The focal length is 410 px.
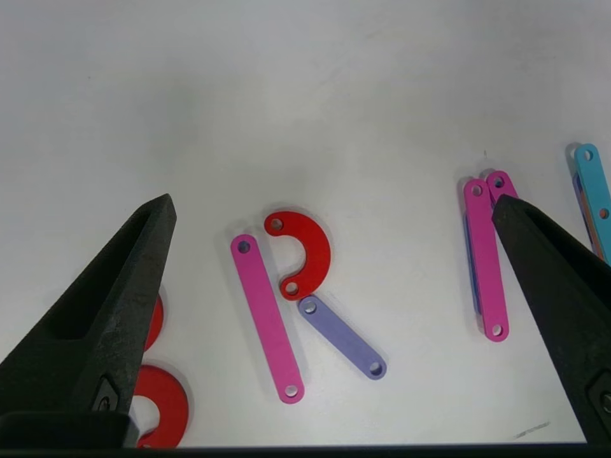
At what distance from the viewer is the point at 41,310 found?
0.30 meters

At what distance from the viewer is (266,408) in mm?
315

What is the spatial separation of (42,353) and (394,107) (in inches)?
12.18

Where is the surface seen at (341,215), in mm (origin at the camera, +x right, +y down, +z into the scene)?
(28, -11, 325)

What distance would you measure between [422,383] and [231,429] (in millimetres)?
154

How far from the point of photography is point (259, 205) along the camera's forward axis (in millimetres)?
318

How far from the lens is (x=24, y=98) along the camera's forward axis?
304 millimetres

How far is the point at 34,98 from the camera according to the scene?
1.000ft

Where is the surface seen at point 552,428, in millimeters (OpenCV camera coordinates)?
(205, 166, 339)

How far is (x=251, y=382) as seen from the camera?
315 millimetres

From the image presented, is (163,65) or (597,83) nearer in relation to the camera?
(163,65)

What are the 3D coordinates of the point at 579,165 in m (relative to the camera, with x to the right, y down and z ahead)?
(0.227, -0.053, 0.337)

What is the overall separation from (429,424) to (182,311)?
0.704ft

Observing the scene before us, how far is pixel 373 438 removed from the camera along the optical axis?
1.060 ft

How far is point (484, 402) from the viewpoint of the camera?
0.33 m

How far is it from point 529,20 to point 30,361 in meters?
0.42

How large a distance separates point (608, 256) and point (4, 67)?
0.50m

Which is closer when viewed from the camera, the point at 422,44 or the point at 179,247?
the point at 179,247

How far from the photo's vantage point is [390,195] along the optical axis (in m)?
0.33

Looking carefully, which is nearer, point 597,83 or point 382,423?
point 382,423

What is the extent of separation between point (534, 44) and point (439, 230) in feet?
0.59
